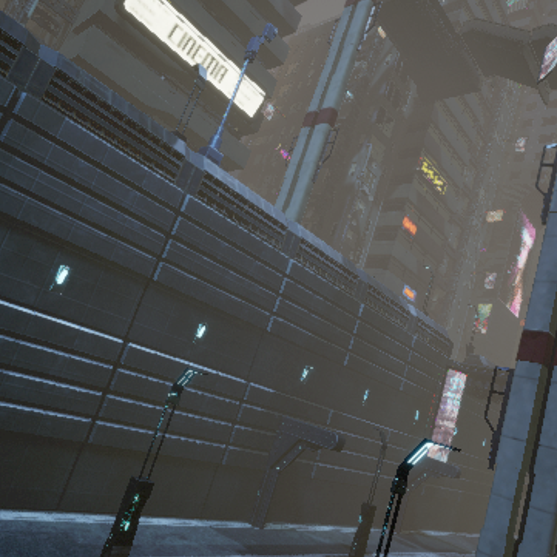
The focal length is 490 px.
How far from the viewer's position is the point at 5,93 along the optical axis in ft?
50.9

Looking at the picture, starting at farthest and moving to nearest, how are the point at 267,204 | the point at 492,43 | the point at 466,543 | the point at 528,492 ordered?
the point at 492,43
the point at 466,543
the point at 267,204
the point at 528,492

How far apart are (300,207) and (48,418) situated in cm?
1616

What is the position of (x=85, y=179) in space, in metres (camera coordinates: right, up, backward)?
(-6.13, 3.17, -17.07)

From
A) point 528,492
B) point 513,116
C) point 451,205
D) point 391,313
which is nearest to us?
point 528,492

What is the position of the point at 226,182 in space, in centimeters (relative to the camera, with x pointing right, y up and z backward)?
(-206, 400, -2142)

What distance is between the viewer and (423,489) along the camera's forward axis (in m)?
32.5

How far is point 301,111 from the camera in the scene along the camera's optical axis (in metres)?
53.5

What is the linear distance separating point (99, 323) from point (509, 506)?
48.1 feet

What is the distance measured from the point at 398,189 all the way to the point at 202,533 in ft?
122

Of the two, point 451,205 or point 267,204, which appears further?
point 451,205

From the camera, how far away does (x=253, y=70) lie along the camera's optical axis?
36.1 meters

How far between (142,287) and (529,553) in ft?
50.3

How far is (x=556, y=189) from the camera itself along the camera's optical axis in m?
17.1

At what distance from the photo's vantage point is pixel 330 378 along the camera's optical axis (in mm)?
25859

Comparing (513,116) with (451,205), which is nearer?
(451,205)

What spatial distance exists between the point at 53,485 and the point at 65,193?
9.50 metres

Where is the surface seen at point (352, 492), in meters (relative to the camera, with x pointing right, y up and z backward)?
(4.37, -12.33, -27.53)

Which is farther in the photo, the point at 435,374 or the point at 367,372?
the point at 435,374

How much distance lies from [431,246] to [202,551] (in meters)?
39.6

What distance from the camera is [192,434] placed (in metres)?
20.1

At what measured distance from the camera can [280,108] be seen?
186ft

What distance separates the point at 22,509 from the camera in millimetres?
16356
